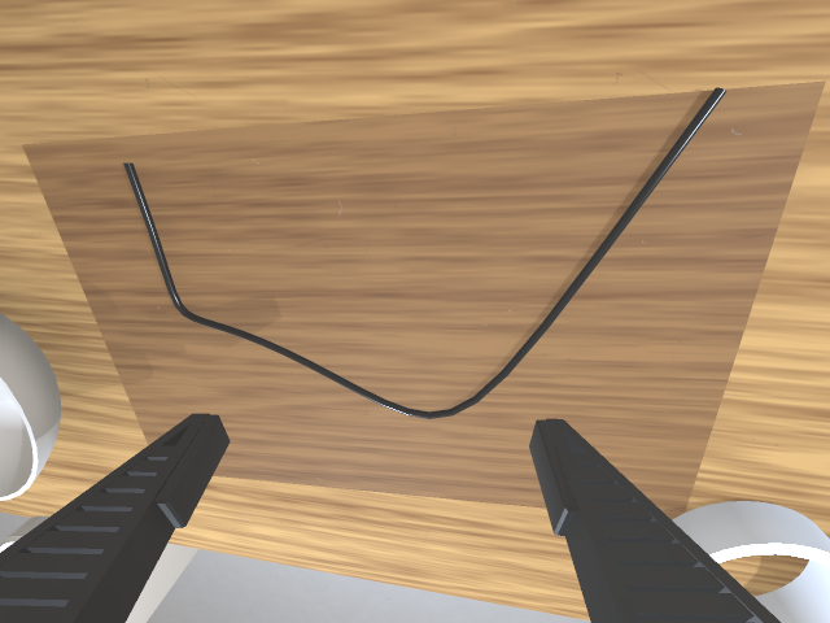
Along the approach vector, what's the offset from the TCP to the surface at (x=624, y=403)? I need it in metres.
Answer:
Approx. 0.073 metres
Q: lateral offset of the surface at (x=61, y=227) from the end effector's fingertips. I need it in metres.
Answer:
0.189 metres left
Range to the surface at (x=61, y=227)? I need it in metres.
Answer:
Approx. 0.198 metres
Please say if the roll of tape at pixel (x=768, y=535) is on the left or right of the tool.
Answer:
Right
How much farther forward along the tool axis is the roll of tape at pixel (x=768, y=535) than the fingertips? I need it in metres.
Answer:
Approx. 0.033 metres
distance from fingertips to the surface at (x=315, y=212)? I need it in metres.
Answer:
Approx. 0.121 metres
